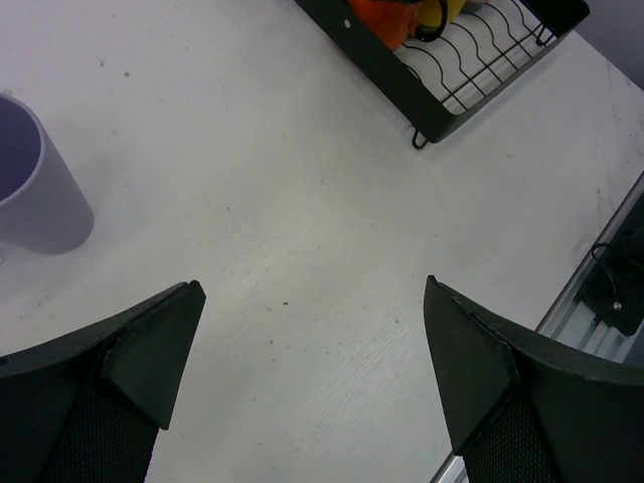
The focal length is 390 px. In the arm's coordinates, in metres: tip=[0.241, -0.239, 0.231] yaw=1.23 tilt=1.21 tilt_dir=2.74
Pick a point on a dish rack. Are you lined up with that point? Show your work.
Dish rack: at (439, 83)
Where the gripper would land if lowered straight down: (272, 358)
Offset right in the image ≈ 0.184 m
Offset up in the image ≈ 0.324 m
Image right, in the arm's axes = (cos(yaw), sin(yaw)) = (cos(1.23), sin(1.23)) = (0.334, 0.942)
Image up, in the arm's axes = (-sin(yaw), cos(yaw)) = (-0.942, 0.334)
Move = offset right * image right + offset up * image up = 0.184 * (0.334, 0.942) + 0.324 * (-0.942, 0.334) = (-0.244, 0.282) m
Goal = tip + move = (0.241, -0.239) + (-0.244, 0.282) = (-0.003, 0.043) m
Distance to move = sqrt((-0.244)^2 + 0.282^2) = 0.373 m
Lined up (within 0.02 m)? 0.373 >= 0.02, so no
